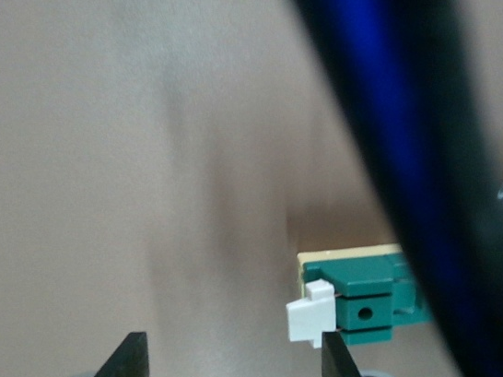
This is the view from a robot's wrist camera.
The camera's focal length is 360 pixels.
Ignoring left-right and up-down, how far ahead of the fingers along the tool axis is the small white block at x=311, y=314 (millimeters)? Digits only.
33
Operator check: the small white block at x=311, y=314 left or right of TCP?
right
